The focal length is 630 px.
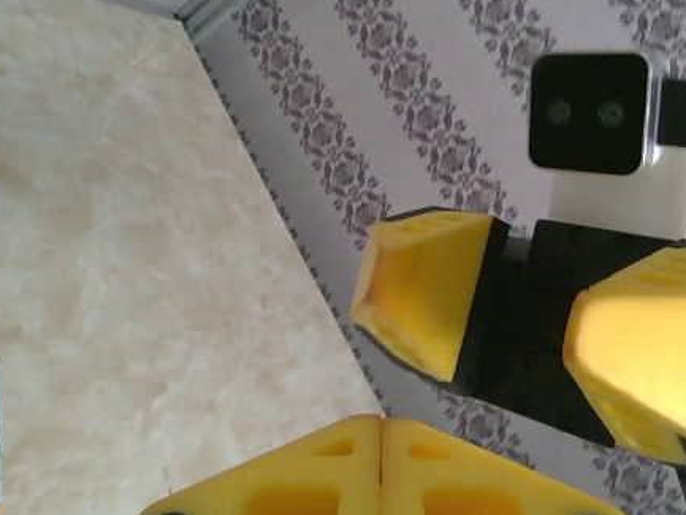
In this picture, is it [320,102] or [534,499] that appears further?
[320,102]

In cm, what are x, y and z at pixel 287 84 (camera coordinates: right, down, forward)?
(-7.3, -22.9, 82.1)

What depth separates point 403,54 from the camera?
747 millimetres

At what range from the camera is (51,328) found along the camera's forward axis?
44.7 centimetres

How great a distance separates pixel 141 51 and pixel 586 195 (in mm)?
614

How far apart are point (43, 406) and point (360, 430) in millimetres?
390

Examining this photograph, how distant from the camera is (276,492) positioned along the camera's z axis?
7.3cm

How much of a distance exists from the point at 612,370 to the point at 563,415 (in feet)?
0.259

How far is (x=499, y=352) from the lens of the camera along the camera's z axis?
219 mm

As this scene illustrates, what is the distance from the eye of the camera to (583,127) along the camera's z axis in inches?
8.07

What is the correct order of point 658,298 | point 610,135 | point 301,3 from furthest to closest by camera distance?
point 301,3 > point 610,135 > point 658,298

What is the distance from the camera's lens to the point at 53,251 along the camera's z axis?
478 mm

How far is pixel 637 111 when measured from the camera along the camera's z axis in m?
0.193

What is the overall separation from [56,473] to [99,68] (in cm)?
39.6

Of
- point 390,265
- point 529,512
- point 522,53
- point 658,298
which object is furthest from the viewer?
point 522,53

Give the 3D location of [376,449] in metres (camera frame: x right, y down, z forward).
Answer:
(0.004, 0.024, 0.081)

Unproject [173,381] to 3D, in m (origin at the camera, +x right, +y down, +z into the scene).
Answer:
(-0.135, 0.098, 0.513)

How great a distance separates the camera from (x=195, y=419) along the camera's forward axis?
0.513 metres

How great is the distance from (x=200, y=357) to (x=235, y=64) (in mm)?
464

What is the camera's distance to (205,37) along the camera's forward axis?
0.859m

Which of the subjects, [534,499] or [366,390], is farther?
[366,390]

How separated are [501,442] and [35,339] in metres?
0.535
